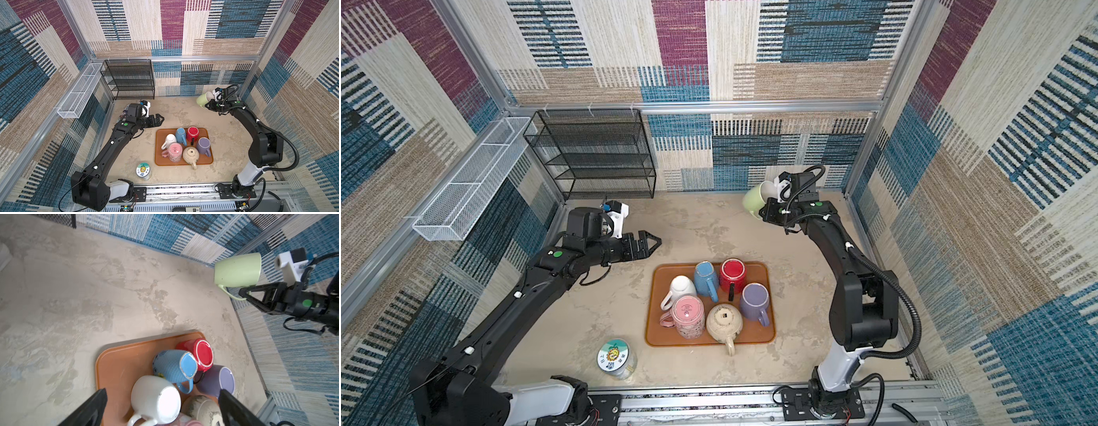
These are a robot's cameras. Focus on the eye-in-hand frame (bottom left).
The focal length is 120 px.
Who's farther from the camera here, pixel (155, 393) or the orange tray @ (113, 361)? The orange tray @ (113, 361).
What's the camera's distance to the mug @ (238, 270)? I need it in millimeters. 304 mm.
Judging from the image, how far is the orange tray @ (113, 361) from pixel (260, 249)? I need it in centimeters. 84.7 cm.
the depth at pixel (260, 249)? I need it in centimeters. 63.3 cm.
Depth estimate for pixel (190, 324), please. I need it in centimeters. 46.6 cm.
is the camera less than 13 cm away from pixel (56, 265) No.
